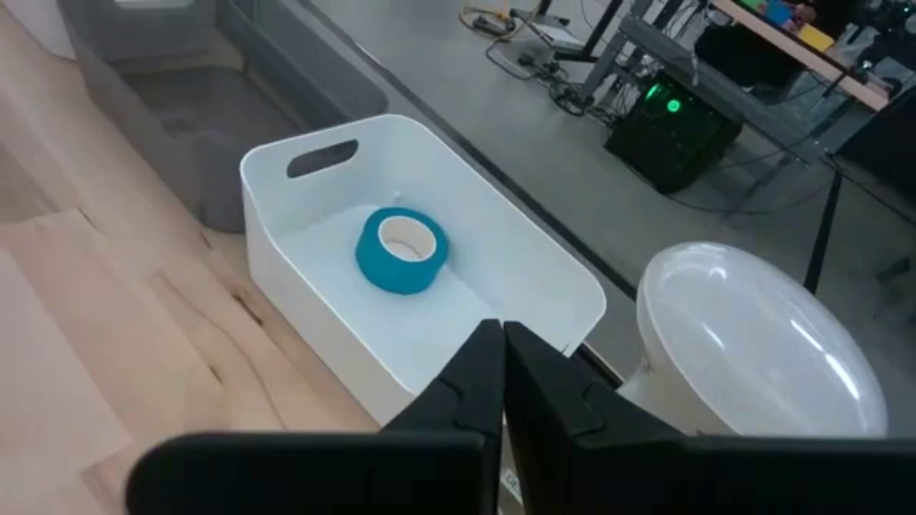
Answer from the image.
Hey, can you tell me if the blue tape roll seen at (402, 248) is wider than 2.9 centimeters?
A. Yes
B. No
Answer: A. Yes
In this photo, which way must the white bin seen at (387, 336) travel vertically to reach the blue tape roll: up or down?
A. up
B. down
Answer: A. up
